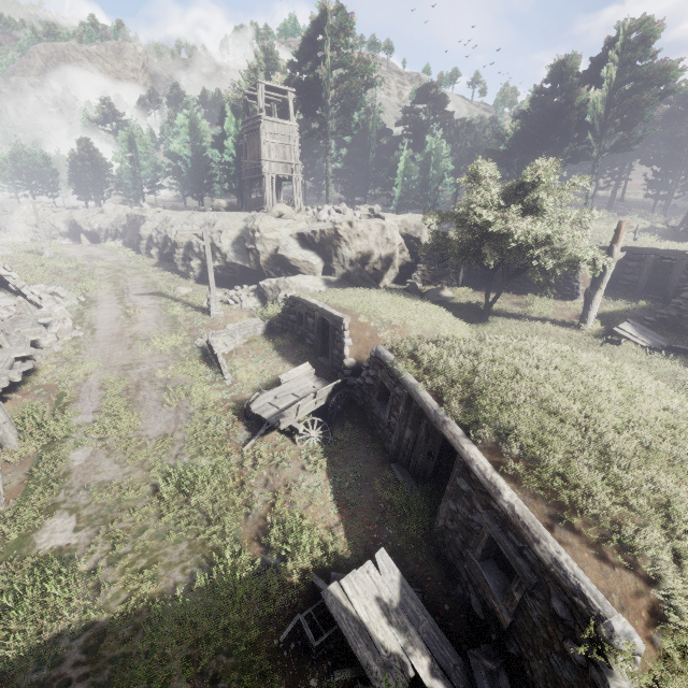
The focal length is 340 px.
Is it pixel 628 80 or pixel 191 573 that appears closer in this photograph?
pixel 191 573

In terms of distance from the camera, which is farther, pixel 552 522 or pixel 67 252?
pixel 67 252

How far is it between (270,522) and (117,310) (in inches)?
654

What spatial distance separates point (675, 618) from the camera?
14.4ft

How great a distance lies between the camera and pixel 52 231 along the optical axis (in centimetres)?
5191

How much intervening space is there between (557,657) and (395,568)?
2.75 metres

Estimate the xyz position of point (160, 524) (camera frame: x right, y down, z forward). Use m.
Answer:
(-4.32, 4.25, 8.12)

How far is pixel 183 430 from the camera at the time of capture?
1096 cm

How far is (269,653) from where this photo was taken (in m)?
6.21

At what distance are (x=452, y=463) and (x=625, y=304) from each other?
15.0 m

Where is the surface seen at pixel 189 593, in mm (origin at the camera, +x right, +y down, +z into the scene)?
(-3092, 5009, 6895)

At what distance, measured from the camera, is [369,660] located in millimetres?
5914

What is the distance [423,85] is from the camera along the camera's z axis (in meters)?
34.6

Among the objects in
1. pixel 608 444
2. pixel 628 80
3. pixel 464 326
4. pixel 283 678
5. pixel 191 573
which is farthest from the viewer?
pixel 628 80

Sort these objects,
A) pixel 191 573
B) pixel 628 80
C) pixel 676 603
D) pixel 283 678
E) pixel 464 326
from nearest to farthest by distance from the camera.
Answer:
pixel 676 603, pixel 283 678, pixel 191 573, pixel 464 326, pixel 628 80

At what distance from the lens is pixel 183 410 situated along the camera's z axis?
11.9 metres

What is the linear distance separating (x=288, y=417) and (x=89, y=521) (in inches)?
208

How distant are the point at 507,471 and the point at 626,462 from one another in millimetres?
1998

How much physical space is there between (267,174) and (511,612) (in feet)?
94.6

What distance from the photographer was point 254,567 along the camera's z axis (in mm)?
7504

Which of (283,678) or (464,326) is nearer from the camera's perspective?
(283,678)

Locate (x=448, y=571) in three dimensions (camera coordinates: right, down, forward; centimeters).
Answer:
(234, 508, 768)

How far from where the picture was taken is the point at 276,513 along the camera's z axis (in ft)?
28.7
